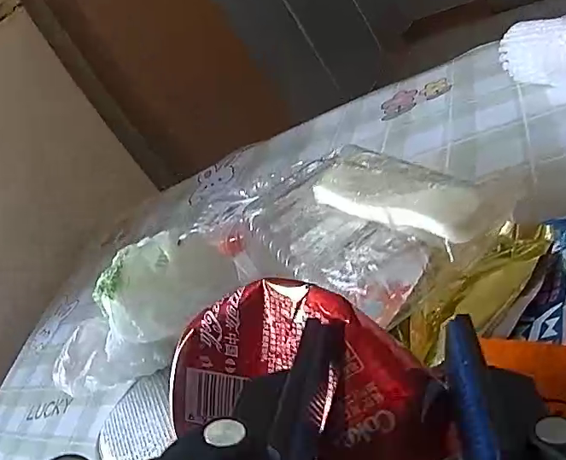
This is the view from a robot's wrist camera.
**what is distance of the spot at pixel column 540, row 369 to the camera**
Roughly 17.8 centimetres.

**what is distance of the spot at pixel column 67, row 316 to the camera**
Roughly 63.4 centimetres.

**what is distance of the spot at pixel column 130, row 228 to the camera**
Roughly 73.3 centimetres.

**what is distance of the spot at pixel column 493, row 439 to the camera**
Roughly 7.7 centimetres.

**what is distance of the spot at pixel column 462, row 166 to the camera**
Roughly 37.4 centimetres.

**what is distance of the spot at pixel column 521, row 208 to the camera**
Roughly 30.4 centimetres.

